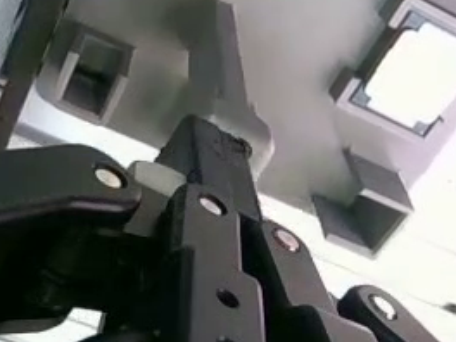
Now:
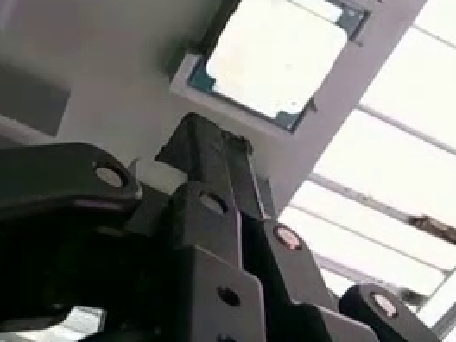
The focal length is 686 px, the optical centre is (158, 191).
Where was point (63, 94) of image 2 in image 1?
[248, 107]
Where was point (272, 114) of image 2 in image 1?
[410, 124]
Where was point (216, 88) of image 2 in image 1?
[370, 105]
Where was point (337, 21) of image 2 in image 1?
out of view
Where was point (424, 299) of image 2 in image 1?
out of view
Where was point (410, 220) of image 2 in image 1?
out of view
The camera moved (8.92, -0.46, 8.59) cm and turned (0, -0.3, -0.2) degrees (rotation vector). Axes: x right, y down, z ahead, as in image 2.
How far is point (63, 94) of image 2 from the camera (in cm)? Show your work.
Match in image 1: (248, 107)
Lens distortion: small
Without the rotation = (248, 107) rotated by (0, 0.3, 0.2) degrees = (252, 107)
Disparity in x = 252 - 63 = 189 px
Pixels from centre = 252 - 158 = 94 px
Depth = (focal length * move right - pixels from centre * move ahead) / disparity = (686 * 8.92 - 94 * 8.59) / 189 = (6119.12 - 807.46) / 189 = 5311.66 / 189 = 28.1 cm
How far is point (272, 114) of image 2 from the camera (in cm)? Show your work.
Match in image 1: (410, 124)
Lens distortion: small
Without the rotation = (410, 124) rotated by (0, 0.3, 0.2) degrees = (414, 125)
Disparity in x = 414 - 272 = 142 px
Pixels from centre = 414 - 158 = 256 px
Depth = (focal length * move right - pixels from centre * move ahead) / disparity = (686 * 8.92 - 256 * 8.59) / 142 = (6119.12 - 2199.04) / 142 = 3920.08 / 142 = 27.6 cm
